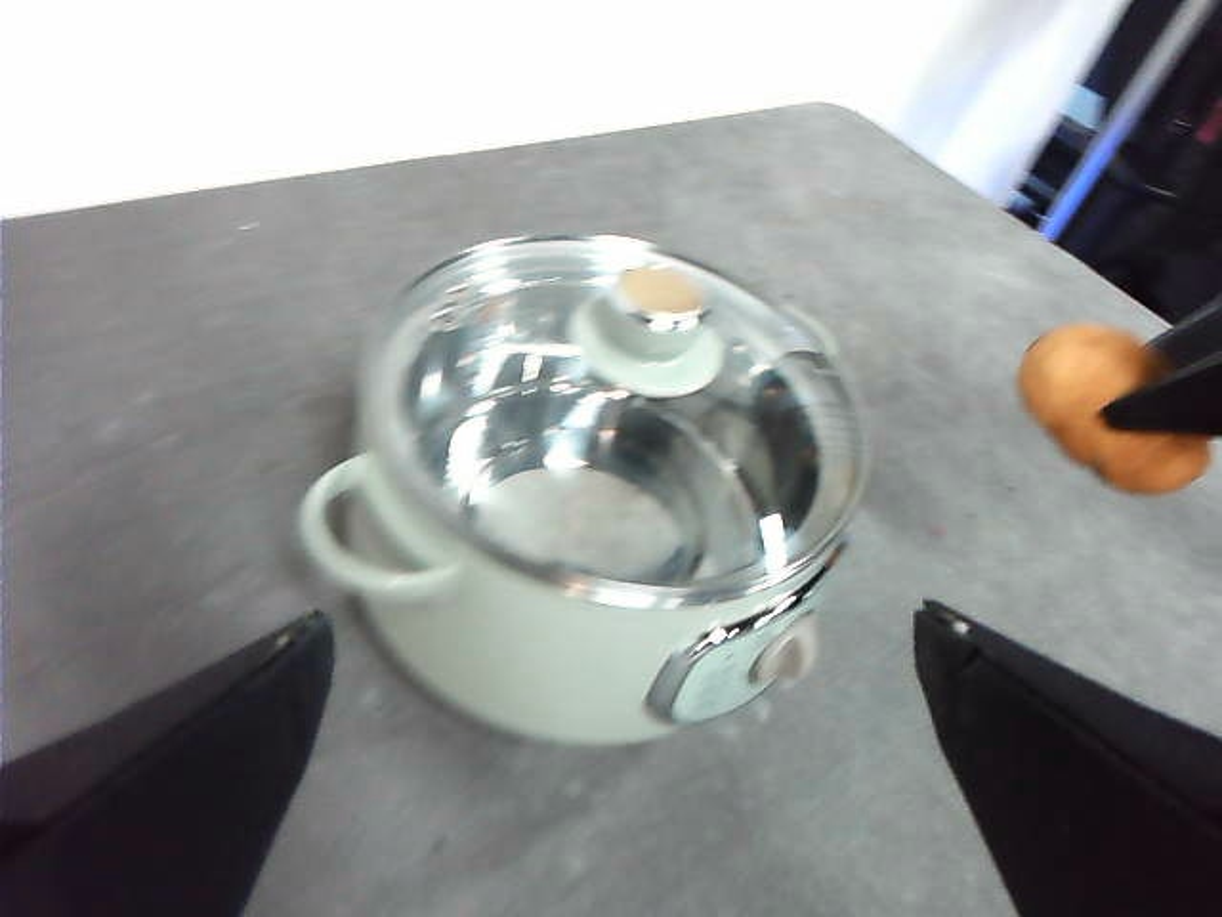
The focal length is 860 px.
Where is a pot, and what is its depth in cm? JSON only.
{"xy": [575, 574], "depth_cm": 33.5}
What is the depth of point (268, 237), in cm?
65.4
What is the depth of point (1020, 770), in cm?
10.5
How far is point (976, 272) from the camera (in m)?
0.857
